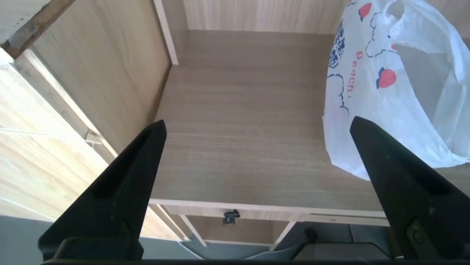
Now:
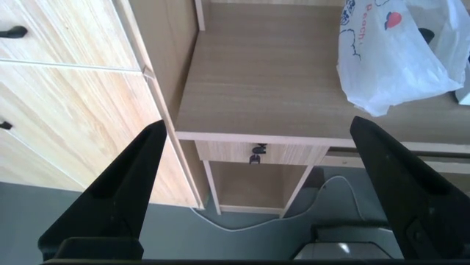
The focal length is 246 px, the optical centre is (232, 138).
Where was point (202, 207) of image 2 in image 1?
[187, 239]
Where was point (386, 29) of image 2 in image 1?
[378, 87]
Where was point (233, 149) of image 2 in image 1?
[205, 211]
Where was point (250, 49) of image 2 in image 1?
[227, 88]
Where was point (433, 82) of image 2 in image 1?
[434, 160]
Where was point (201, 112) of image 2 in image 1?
[164, 172]
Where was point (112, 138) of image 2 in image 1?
[71, 188]
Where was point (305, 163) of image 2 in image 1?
[288, 219]
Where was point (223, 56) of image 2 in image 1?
[196, 97]
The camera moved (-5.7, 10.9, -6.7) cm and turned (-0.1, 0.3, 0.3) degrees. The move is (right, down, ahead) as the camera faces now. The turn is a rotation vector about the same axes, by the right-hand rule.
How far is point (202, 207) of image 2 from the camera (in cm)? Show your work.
Match in image 1: (187, 239)
Lens distortion: small
With the camera's turn undone = (187, 239) rotated by (0.1, -0.3, -0.3) degrees = (186, 239)
Parallax in y = 239 − 207 = 32 px
Pixels from centre = 239 − 138 = 101 px
Depth = (focal length × move down − pixels from centre × move ahead) ÷ parallax = (246 × 10.9 − 101 × (-6.7)) ÷ 32 = (2681.4 − (-676.7)) ÷ 32 = 3358.1 ÷ 32 = 104.9 cm
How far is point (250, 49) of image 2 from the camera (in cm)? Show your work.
Match in image 1: (227, 88)
Lens distortion: small
With the camera's turn undone = (227, 88) rotated by (0.1, -0.3, -0.3) degrees = (225, 88)
Parallax in y = 88 − 49 = 39 px
Pixels from centre = 88 − 138 = -50 px
Depth = (focal length × move down − pixels from centre × move ahead) ÷ parallax = (246 × 10.9 − (-50) × (-6.7)) ÷ 39 = (2681.4 − 335) ÷ 39 = 2346.4 ÷ 39 = 60.2 cm
